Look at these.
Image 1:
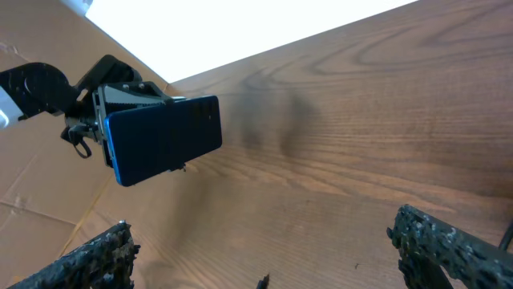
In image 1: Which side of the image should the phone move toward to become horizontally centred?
right
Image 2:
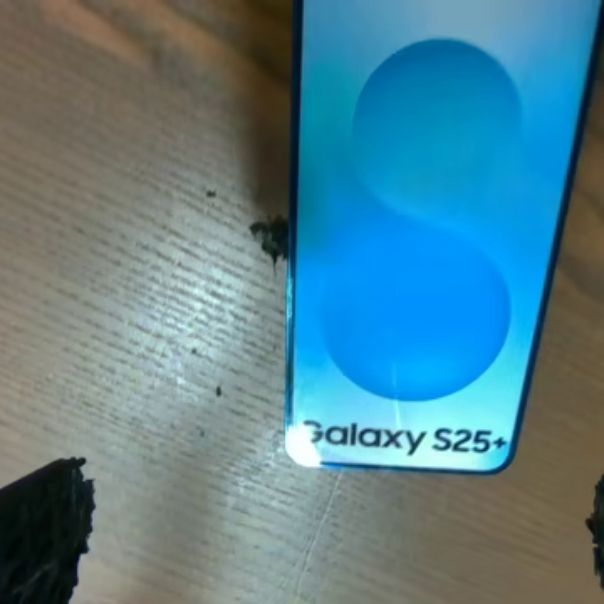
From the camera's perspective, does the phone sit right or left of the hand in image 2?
right
